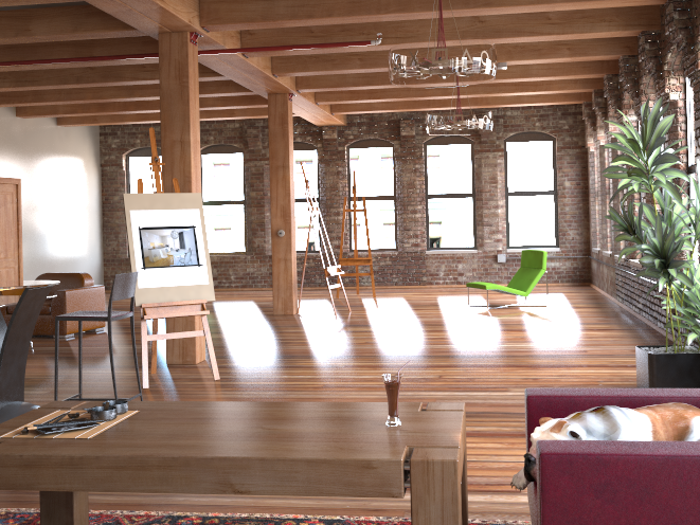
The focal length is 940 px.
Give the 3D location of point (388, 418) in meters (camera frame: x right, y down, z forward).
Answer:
(0.14, 0.56, 3.40)

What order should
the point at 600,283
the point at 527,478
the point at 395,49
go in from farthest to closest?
the point at 600,283 → the point at 395,49 → the point at 527,478

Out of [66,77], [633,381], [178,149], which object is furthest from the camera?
[66,77]

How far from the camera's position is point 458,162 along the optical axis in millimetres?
17581

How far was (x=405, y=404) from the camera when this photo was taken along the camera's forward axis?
3.77m

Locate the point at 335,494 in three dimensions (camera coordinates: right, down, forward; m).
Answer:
(-0.05, 0.72, 2.96)

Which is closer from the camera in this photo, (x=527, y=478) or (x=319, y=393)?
(x=527, y=478)

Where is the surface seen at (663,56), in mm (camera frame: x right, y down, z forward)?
(3109, -2044, 9257)

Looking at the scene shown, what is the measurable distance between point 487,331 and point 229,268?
334 inches

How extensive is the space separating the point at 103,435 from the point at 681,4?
6519 mm

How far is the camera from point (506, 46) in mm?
11008

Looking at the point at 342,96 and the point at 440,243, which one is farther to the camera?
the point at 440,243

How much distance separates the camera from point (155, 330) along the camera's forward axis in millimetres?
8134

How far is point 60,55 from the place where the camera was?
10273mm

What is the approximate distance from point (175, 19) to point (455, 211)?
33.7 ft

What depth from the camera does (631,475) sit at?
8.98 feet

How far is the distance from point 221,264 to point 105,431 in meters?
14.8

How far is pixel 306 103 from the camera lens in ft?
46.1

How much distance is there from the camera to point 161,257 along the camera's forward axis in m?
7.77

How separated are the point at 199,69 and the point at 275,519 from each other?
27.6 ft

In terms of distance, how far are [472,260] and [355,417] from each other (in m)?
14.1

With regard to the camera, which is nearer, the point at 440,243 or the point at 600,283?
the point at 600,283

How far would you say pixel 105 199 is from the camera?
726 inches
